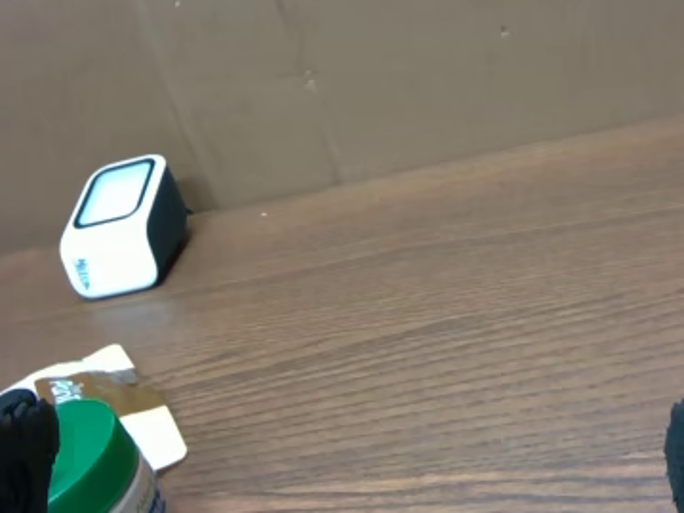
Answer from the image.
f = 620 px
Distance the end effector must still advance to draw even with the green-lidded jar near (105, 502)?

about 4.2 in

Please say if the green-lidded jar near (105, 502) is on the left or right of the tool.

left

